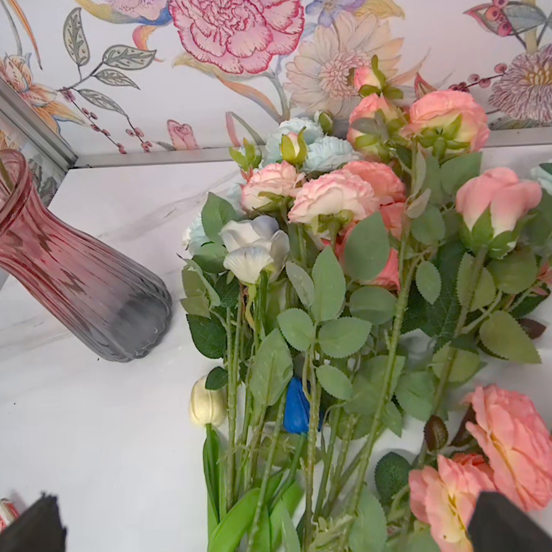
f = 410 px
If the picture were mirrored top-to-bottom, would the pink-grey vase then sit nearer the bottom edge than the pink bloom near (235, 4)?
No.

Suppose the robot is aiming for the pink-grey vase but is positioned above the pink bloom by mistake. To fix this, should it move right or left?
Left.

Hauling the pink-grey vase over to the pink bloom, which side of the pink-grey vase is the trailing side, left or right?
Left.

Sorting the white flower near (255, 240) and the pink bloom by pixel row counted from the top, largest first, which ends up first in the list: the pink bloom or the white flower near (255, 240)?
The white flower.

